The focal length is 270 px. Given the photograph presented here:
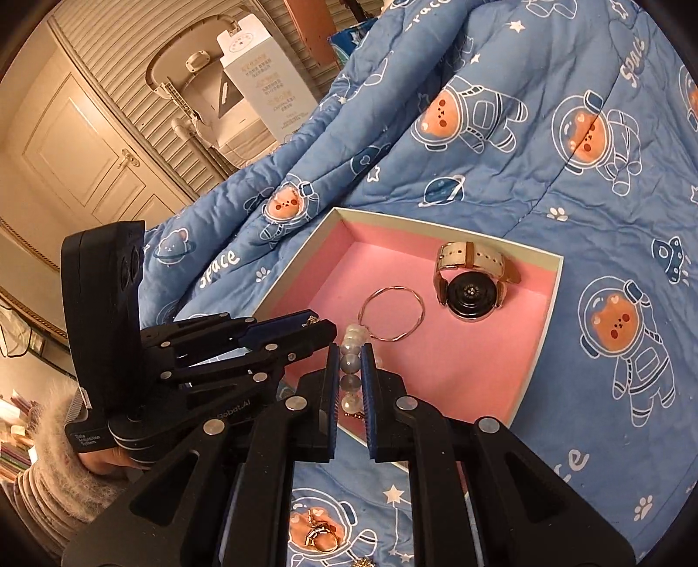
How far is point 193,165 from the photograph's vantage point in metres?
1.110

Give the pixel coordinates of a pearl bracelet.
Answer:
[351,384]

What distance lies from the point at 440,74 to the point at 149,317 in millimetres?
494

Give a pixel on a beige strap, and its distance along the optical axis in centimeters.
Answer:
(456, 254), 15.1 centimeters

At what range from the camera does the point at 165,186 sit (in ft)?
5.187

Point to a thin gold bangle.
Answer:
(422,312)

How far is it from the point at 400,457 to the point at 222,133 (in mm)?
1285

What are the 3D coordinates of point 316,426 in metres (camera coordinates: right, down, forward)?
(-0.010, 0.043, 0.071)

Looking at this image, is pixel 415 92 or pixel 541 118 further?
pixel 415 92

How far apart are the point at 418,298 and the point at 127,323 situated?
7.77 inches

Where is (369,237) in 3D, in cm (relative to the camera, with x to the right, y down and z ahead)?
(2.0, -4.2, 25.5)

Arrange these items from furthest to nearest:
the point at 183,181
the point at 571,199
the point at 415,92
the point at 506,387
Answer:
the point at 183,181
the point at 415,92
the point at 571,199
the point at 506,387

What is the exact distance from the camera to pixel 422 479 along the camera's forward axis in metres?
0.047

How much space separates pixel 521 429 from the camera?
0.403 feet

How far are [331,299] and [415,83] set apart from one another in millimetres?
242

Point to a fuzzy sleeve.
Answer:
(53, 436)

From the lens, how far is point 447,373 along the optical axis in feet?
0.553

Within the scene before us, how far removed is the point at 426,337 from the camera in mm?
191

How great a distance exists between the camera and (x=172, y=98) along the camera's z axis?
78.5cm

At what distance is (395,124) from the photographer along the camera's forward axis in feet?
0.828

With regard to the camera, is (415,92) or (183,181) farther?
(183,181)

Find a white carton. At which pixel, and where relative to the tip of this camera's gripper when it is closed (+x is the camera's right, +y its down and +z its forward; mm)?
(266, 83), offset (-156, -414, 262)
